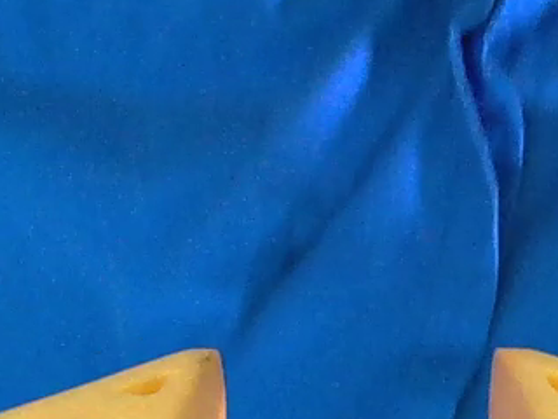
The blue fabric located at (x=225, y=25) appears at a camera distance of 231mm.
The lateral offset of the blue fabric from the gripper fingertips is 43mm to the left.
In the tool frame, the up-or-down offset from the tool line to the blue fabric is 2mm up.
